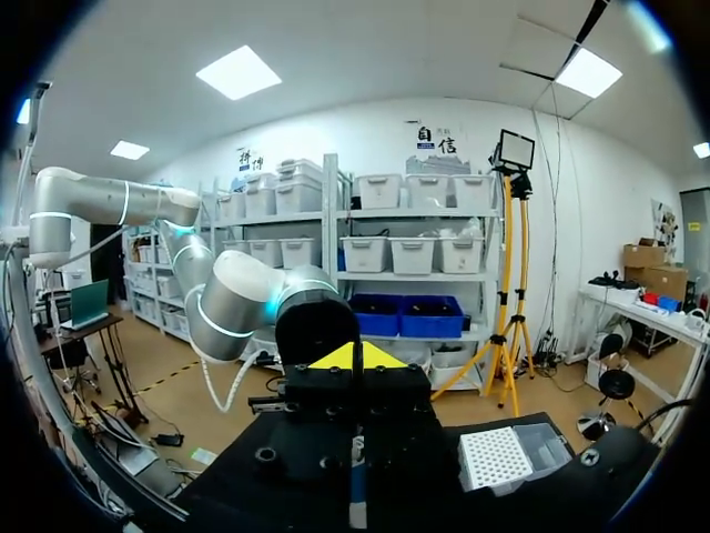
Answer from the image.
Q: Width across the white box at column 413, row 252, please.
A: 0.8 feet
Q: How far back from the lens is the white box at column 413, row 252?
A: 4.6 feet
